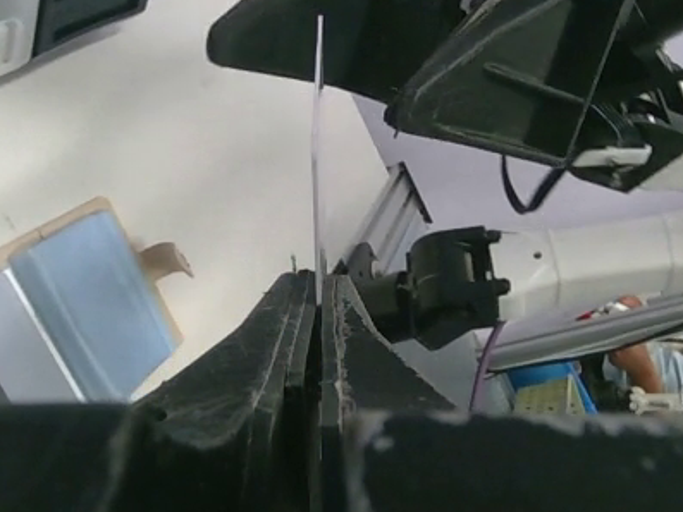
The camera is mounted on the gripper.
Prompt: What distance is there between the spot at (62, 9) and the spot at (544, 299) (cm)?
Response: 40.0cm.

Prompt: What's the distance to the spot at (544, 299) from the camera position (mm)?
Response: 539mm.

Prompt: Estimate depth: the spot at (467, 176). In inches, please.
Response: 34.0in.

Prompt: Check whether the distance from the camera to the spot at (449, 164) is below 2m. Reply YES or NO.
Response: YES.

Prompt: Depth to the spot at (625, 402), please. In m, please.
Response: 1.491m.

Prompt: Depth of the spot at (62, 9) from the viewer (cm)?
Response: 35.5cm.

